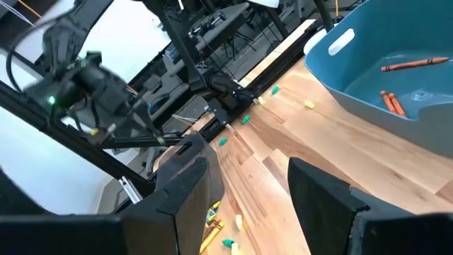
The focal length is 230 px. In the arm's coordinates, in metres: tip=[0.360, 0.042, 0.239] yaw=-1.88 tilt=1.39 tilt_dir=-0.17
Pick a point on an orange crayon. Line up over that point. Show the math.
Orange crayon: pixel (436, 60)
Where the gripper would land: below the image
Error right in the image ≈ 0.227 m
Error up in the image ≈ 0.285 m
Image right, in the arm's axes = (cos(yaw), sin(yaw)) = (cos(-1.88), sin(-1.88)) = (-0.304, -0.953)
Image up, in the arm's axes = (-sin(yaw), cos(yaw)) = (0.953, -0.304)
Move = error right * image right + error up * image up = 0.227 * (-0.304, -0.953) + 0.285 * (0.953, -0.304) = (0.203, -0.303) m
Target = tip + move = (0.360, 0.042) + (0.203, -0.303) = (0.563, -0.261) m
Length of the move = sqrt(0.203^2 + (-0.303)^2) = 0.365 m
Lined up before moving (within 0.02 m)? 0.365 >= 0.02, so no
